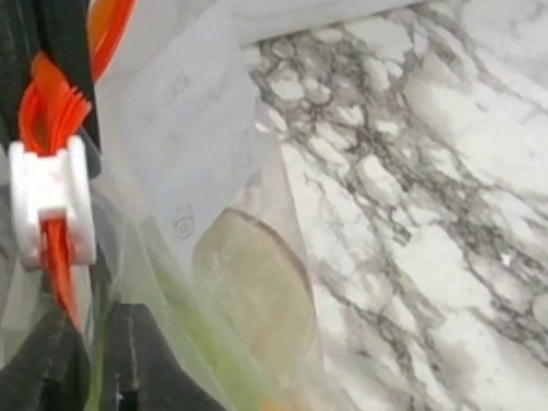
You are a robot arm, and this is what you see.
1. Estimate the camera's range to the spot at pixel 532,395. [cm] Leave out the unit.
41.7
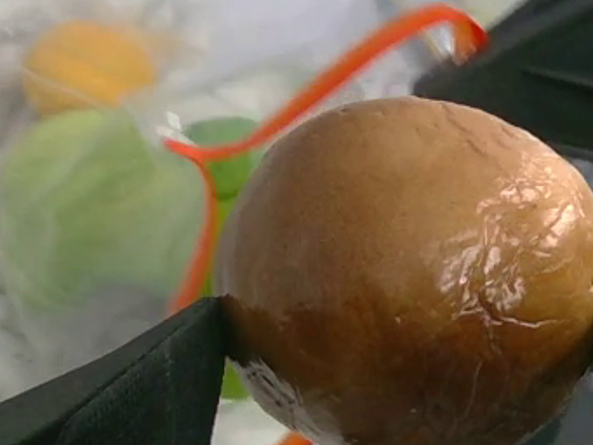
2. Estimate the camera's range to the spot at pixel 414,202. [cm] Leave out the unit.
11.9
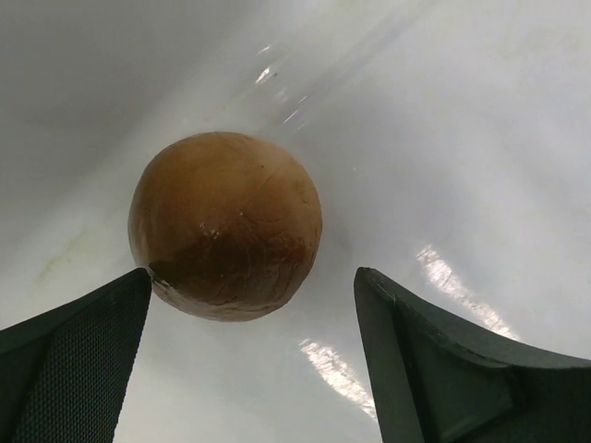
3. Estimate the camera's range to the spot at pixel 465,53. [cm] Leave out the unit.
14.7
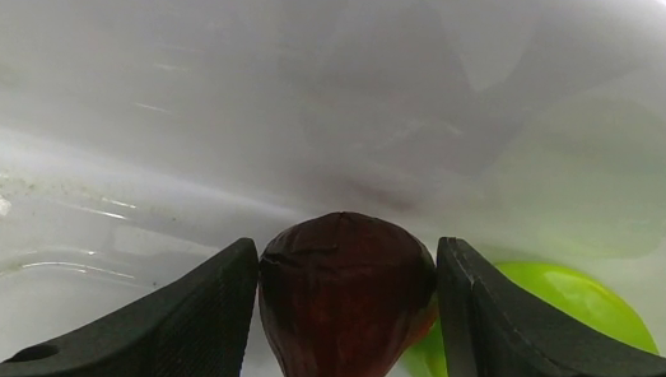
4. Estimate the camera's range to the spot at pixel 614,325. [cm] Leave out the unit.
16.2
